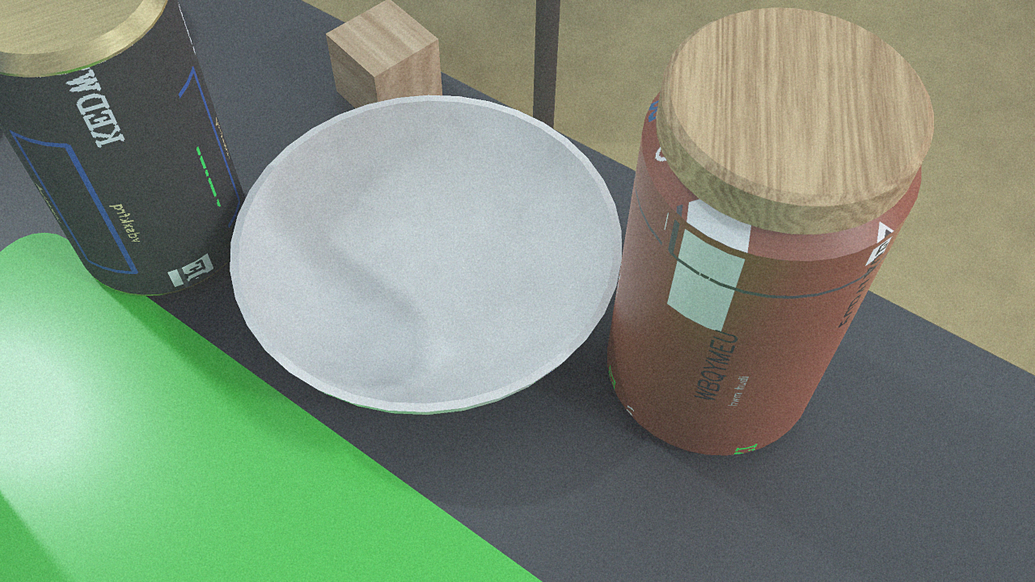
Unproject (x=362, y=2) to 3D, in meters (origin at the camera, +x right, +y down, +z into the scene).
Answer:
(-0.229, -0.428, 1.511)

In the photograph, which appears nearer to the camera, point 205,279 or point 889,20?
point 205,279

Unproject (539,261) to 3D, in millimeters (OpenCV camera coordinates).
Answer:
(9, -11, 391)

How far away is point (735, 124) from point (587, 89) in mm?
1192

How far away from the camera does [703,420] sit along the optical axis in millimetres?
328

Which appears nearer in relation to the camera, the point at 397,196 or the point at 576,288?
the point at 576,288

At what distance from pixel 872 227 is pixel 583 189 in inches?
5.75

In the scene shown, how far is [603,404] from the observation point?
365mm

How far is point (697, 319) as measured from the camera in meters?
0.285

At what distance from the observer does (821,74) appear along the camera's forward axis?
259mm

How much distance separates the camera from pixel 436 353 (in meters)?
0.371

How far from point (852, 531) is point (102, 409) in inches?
10.32

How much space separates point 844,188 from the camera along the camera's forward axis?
239 millimetres

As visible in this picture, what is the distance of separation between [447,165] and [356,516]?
145 mm

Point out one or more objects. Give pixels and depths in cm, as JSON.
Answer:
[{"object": "bowl", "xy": [426, 254], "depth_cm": 39.6}]

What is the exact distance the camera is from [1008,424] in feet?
1.186

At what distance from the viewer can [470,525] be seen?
0.339m

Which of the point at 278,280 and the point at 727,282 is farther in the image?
the point at 278,280
